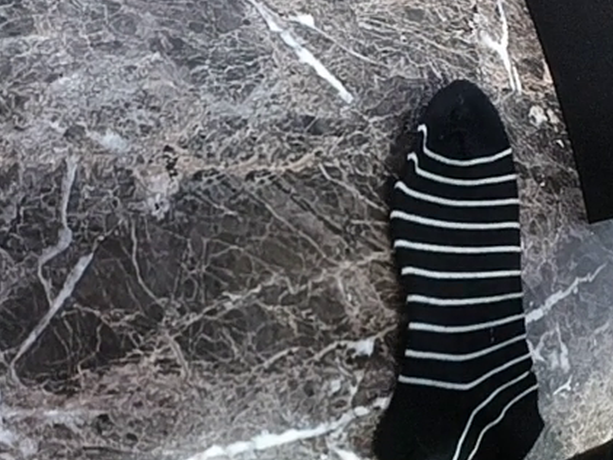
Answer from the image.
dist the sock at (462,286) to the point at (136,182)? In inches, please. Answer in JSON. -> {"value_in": 5.5}
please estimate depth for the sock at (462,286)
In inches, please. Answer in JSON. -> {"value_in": 8.3}
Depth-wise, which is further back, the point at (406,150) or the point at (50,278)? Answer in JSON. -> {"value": "point at (406,150)"}
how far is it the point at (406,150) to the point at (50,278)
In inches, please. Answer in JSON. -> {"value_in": 6.0}
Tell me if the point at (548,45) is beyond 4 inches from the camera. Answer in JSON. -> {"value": true}
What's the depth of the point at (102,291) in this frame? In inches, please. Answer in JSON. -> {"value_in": 6.1}
